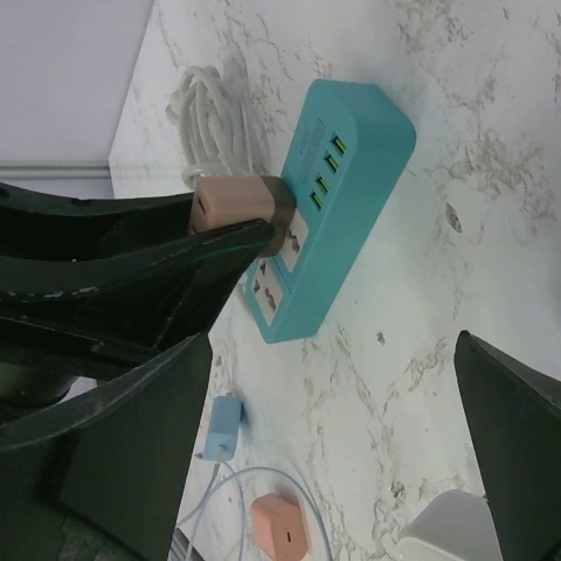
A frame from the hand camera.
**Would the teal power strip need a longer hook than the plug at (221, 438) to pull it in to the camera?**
no

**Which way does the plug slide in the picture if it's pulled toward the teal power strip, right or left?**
right

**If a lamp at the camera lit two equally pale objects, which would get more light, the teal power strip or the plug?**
the teal power strip

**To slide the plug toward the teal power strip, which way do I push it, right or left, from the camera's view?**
right

